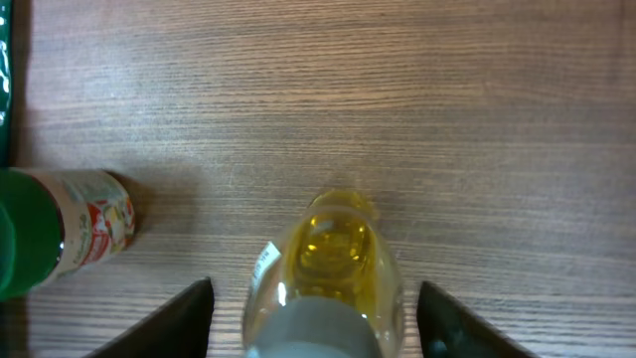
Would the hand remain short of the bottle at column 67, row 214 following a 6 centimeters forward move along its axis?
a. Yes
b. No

a.

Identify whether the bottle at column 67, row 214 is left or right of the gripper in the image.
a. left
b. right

a.

